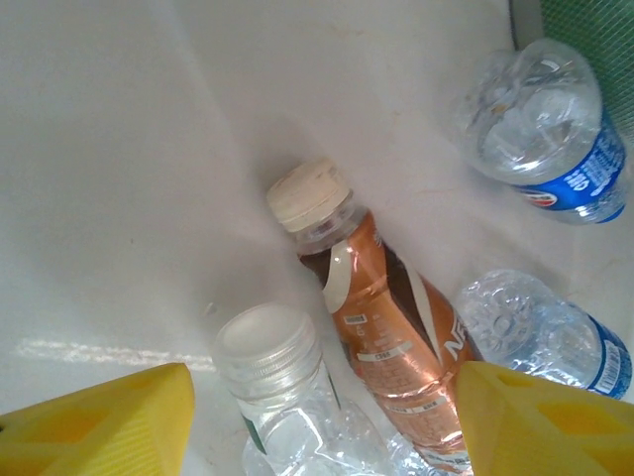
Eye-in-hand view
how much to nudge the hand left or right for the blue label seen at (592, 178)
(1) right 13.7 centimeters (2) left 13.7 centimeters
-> 1
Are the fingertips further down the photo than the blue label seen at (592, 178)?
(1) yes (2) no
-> 1
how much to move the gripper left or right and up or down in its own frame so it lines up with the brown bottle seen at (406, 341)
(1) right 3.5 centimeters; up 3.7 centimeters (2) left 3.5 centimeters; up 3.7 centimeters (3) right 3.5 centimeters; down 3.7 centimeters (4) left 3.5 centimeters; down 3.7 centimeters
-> 3
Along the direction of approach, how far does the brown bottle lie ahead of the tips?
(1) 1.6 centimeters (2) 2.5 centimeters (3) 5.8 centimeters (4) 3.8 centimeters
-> 3
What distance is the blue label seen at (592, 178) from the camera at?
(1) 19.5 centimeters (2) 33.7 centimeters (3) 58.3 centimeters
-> 1
